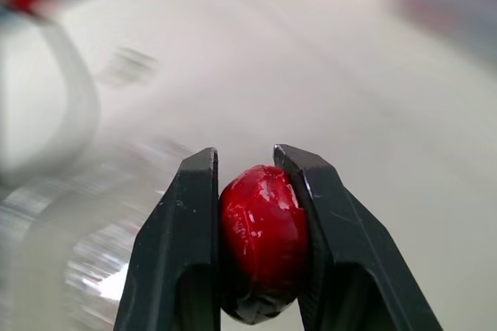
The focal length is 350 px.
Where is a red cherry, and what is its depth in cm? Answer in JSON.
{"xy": [264, 253], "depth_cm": 6.2}
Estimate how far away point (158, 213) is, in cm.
6.6
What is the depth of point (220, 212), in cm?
7.3
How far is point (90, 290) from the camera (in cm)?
27.2
